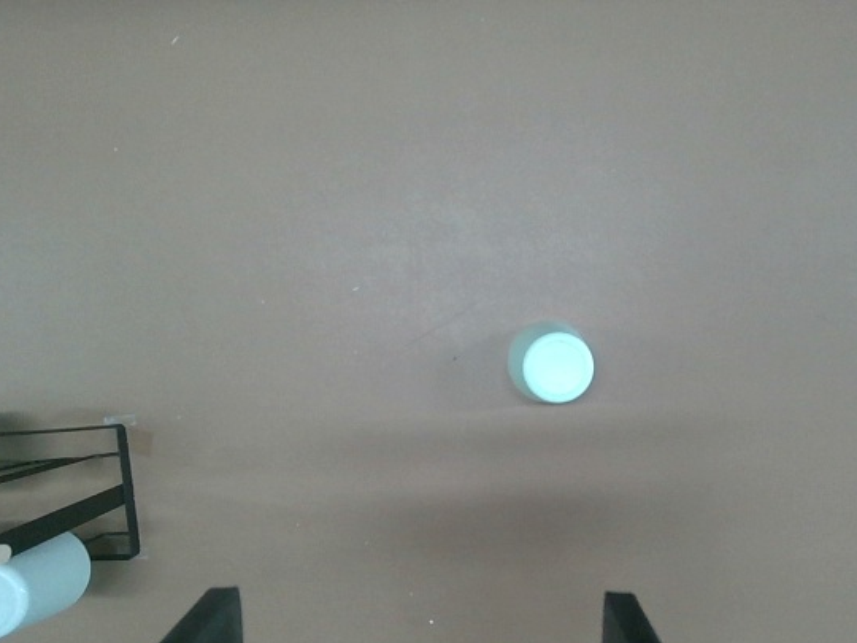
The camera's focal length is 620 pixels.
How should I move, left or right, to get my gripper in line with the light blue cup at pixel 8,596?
The light blue cup at pixel 8,596? left.
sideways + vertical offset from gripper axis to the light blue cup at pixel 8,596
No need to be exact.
It's 318 millimeters left and 124 millimeters down.
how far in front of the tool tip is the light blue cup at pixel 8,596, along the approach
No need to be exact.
About 264 millimeters along the axis.
